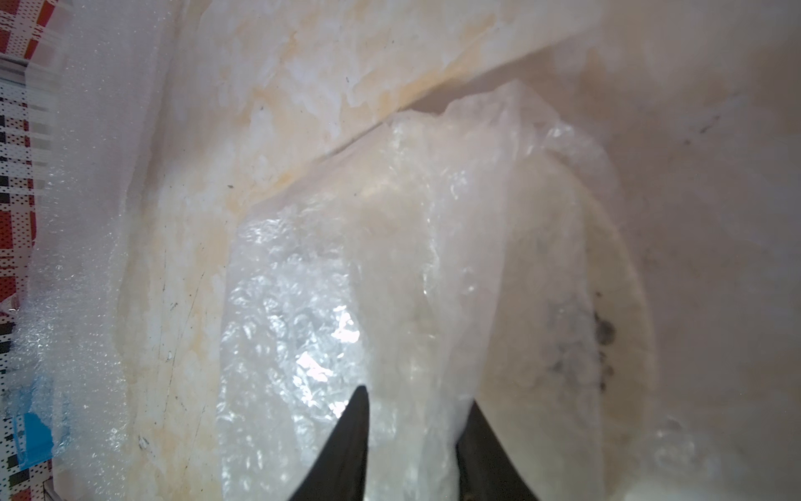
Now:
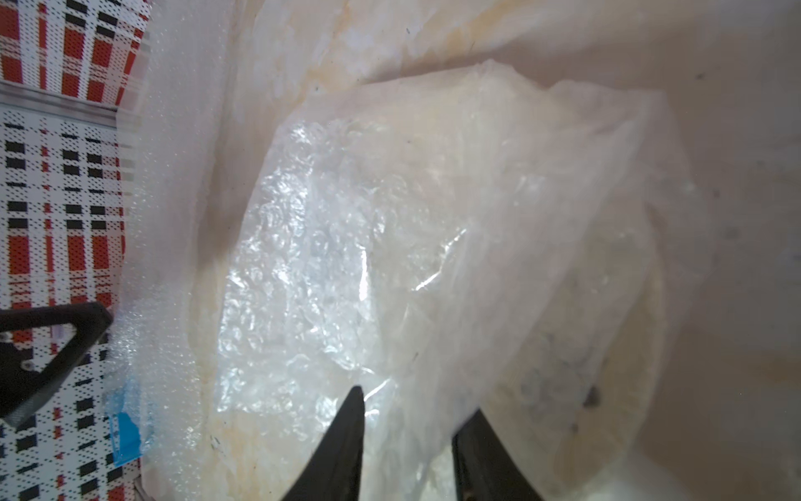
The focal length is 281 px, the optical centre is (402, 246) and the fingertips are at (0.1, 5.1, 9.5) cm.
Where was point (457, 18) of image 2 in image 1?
[388, 81]
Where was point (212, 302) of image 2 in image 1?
[145, 299]
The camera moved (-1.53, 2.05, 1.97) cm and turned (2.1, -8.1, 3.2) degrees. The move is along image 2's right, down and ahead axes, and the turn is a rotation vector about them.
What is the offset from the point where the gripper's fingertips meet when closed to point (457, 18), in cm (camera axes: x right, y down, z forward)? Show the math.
In image 1: (388, 81)
Lens distortion: small
Without the rotation = (388, 81) rotated by (-2.1, 8.1, -3.2) degrees = (419, 94)
Parallax in y = 94 − 18 = 76 px
Pixels from centre = 94 − 246 = -152 px
Depth = (focal length × move down − pixels from centre × move ahead) ÷ parallax = (281 × 2.05 − (-152) × 1.97) ÷ 76 = (576.05 − (-299.44)) ÷ 76 = 875.49 ÷ 76 = 11.5 cm
Right of the camera ≈ 2.2 cm
Down from the camera ≈ -8.7 cm
Offset = (right, down, depth) − fingertips = (2.2, -8.7, 11.5) − (0.1, 5.1, 9.5) = (2.1, -13.8, 2.0) cm
Between the fingers? no
